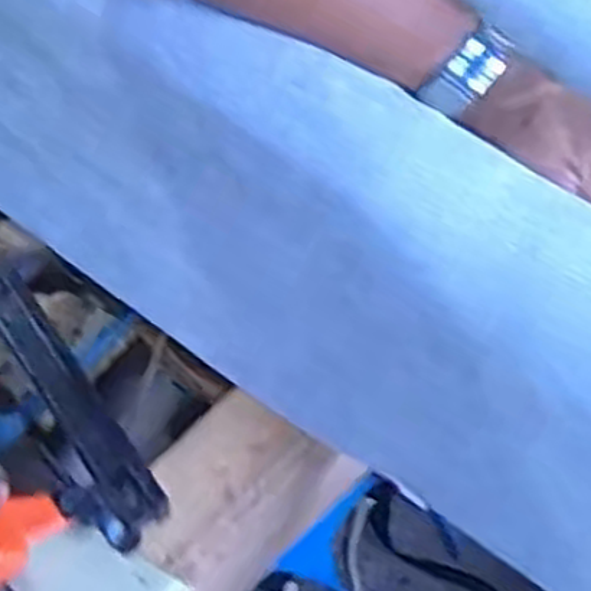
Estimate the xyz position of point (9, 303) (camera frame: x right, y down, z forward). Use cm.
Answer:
(-17.5, 0.5, 59.2)

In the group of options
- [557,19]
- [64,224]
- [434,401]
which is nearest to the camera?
[434,401]

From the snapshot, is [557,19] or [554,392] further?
[557,19]

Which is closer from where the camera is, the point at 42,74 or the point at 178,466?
the point at 42,74

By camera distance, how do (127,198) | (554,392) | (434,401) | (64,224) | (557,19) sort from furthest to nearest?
(557,19)
(64,224)
(127,198)
(434,401)
(554,392)

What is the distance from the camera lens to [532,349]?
42.9 cm

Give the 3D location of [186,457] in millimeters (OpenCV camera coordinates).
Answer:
(-66, 98, 594)

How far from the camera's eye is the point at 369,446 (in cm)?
52.9

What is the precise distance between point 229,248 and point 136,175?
0.217ft

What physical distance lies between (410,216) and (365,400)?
0.384 feet

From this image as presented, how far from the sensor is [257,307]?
0.521 m

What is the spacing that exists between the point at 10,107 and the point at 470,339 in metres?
0.293

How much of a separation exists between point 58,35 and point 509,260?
252 mm

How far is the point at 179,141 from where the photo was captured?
1.580ft

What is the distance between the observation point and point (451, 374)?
18.17 inches

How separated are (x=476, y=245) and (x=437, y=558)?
34.11 inches

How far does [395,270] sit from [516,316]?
57 mm

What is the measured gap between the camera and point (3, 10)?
0.512 meters

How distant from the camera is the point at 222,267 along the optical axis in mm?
519

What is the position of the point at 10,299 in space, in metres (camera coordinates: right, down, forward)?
(-0.174, 0.002, 0.592)

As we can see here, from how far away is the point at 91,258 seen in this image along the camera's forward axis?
1.952ft

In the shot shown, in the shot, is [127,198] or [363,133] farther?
[127,198]

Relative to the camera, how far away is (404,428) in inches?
19.81
